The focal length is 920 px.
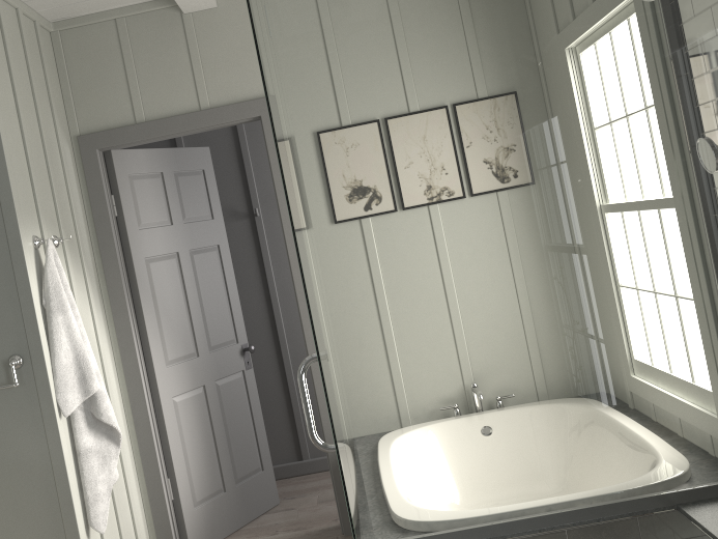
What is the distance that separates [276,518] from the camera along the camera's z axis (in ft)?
16.6

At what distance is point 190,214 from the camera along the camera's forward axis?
4.99 meters

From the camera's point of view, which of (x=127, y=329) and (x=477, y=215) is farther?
(x=127, y=329)

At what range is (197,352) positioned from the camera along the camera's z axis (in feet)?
16.0

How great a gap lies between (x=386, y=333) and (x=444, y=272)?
0.15m

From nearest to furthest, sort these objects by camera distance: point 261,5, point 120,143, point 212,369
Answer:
1. point 261,5
2. point 120,143
3. point 212,369

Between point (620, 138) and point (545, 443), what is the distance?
0.55 metres

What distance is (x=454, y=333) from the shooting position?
1654 millimetres

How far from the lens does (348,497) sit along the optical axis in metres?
1.66

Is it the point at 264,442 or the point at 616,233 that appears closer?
the point at 616,233

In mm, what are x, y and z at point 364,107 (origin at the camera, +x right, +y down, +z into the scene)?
(9, -290, 1634)

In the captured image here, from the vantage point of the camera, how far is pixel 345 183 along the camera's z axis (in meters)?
1.64

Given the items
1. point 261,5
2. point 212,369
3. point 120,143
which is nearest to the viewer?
point 261,5

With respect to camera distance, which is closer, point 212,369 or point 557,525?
point 557,525

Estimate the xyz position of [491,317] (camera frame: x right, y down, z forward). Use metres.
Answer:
(0.23, 0.08, 1.65)

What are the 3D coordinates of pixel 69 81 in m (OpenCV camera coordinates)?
(-1.44, -0.94, 4.46)

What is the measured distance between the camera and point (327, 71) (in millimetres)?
1631

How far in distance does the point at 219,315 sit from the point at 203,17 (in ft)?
5.35

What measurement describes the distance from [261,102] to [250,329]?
1.84 meters

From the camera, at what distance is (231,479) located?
16.3 ft

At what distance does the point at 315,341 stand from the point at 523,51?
2.08 ft

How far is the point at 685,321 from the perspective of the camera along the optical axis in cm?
166

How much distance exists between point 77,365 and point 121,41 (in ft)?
5.70
